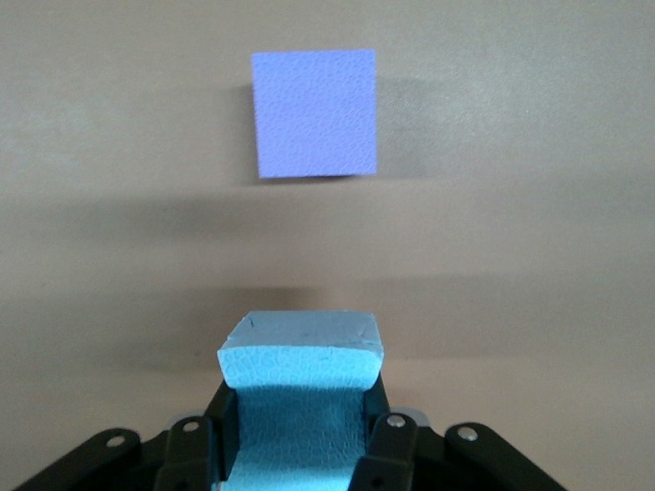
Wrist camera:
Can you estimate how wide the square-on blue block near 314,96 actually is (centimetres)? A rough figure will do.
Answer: 6
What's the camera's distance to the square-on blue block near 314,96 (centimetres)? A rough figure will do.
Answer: 18
